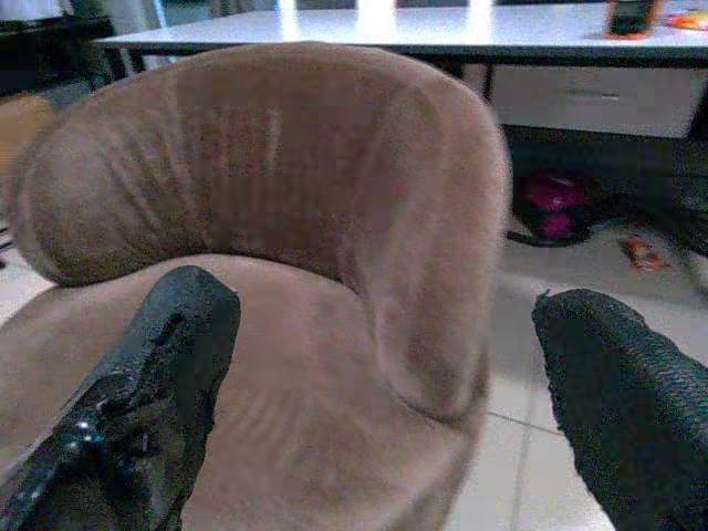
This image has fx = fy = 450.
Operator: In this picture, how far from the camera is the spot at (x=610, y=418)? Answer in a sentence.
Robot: The spot at (x=610, y=418) lies at roughly 77 millimeters from the camera.
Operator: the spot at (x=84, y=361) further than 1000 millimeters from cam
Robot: no
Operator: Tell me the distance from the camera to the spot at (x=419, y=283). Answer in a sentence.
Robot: Relative to the camera, the spot at (x=419, y=283) sits at a depth of 469 millimeters.
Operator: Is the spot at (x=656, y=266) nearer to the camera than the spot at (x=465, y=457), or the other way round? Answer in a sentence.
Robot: From the camera's viewpoint, the closer of the spot at (x=465, y=457) and the spot at (x=656, y=266) is the spot at (x=465, y=457).
